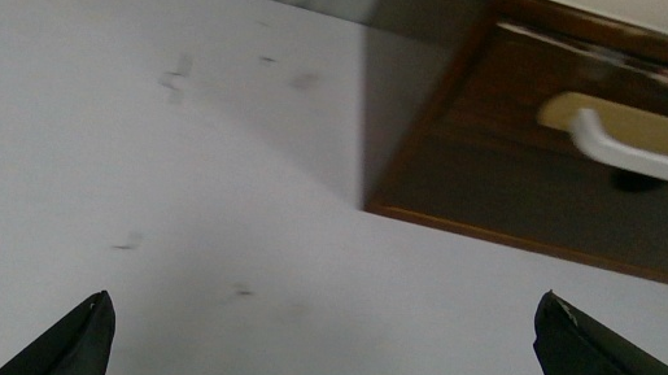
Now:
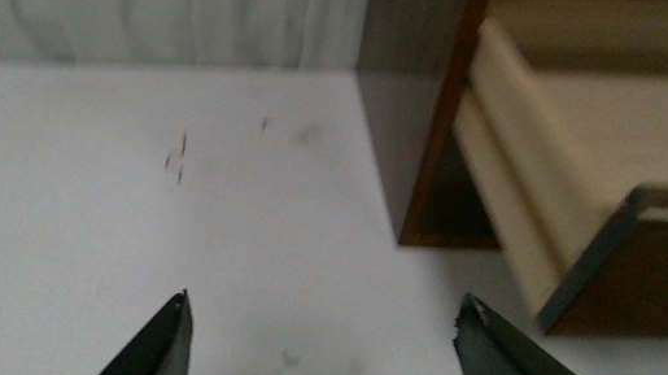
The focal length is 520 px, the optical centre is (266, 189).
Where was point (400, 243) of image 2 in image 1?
[366, 206]
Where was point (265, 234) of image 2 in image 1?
[244, 171]
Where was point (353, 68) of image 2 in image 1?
[365, 23]
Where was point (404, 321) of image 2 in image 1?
[349, 278]
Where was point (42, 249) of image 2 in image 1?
[33, 143]
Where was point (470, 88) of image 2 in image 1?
[461, 91]
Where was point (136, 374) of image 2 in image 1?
on the gripper
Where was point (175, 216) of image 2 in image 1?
[164, 136]
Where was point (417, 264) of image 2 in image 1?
[374, 229]
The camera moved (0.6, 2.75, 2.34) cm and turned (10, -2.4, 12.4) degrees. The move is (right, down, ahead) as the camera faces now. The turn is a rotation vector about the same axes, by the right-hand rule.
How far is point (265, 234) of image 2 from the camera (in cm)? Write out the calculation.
In image 1: (244, 171)
Lens distortion: small
With the camera's turn undone = (244, 171) rotated by (-10, 2.4, -12.4) degrees = (272, 264)
Shift in y = 264 − 234 = 30 px
Pixels from centre = 264 − 189 = 75 px
Depth = (focal length × move down − pixels from centre × move ahead) ÷ shift = (520 × 2.75 − 75 × 2.34) ÷ 30 = (1430 − 175.5) ÷ 30 = 1254.5 ÷ 30 = 41.8 cm
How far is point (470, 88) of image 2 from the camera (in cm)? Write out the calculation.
In image 1: (461, 91)
Lens distortion: small
With the camera's turn undone = (461, 91) rotated by (-10, 2.4, -12.4) degrees = (465, 140)
Shift in y = 140 − 88 = 52 px
Pixels from centre = 140 − 189 = -49 px
Depth = (focal length × move down − pixels from centre × move ahead) ÷ shift = (520 × 2.75 − (-49) × 2.34) ÷ 52 = (1430 − (-114.66)) ÷ 52 = 1544.66 ÷ 52 = 29.7 cm
